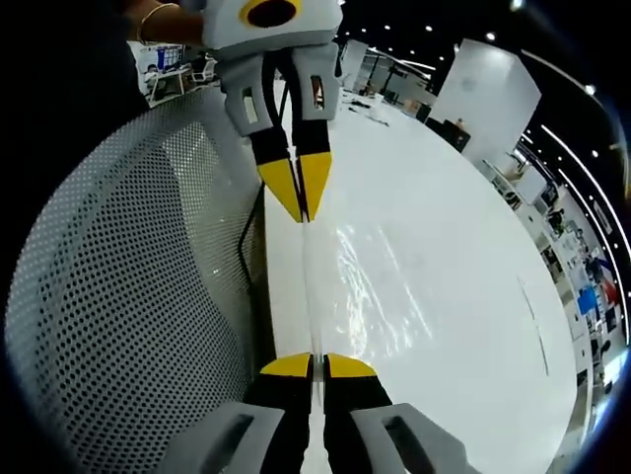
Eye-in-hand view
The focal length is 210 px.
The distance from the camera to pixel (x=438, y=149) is 32 inches.
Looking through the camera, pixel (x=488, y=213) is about 20 inches away.
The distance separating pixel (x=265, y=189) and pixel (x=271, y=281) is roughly 6 inches.
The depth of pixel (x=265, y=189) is 11 inches.
